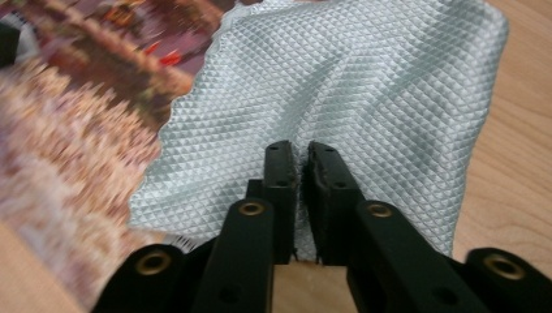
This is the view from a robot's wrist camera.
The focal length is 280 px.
**Question:** Give me the depth of the pale blue cloth at (363,84).
**Answer:** 4 inches

**Question:** What's the depth of point (432,136) in this frame?
**Answer:** 4 inches

**Question:** please estimate depth for point (379,178)
**Answer:** 4 inches

**Question:** Guess how far point (315,168) is from the lens.
**Answer:** 3 inches

